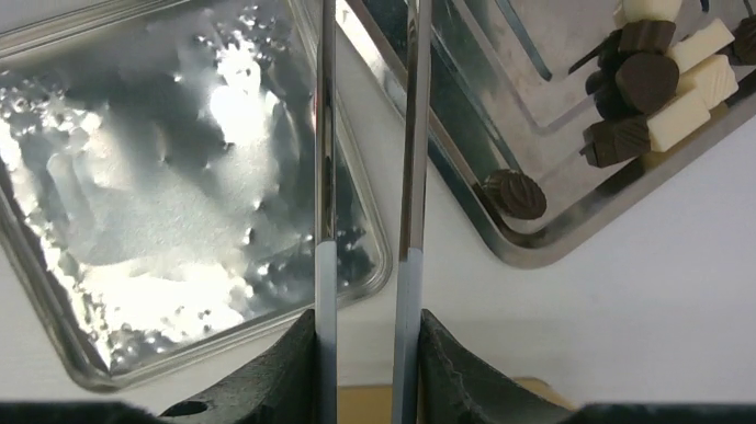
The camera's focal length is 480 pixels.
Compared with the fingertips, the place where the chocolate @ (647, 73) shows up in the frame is higher.
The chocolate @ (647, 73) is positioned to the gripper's right.
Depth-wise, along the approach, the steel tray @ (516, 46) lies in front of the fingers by 18.4 cm.
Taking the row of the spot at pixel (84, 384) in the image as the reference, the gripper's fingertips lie above it.
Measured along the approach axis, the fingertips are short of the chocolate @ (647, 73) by 16.6 cm.
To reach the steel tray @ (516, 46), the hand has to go right.
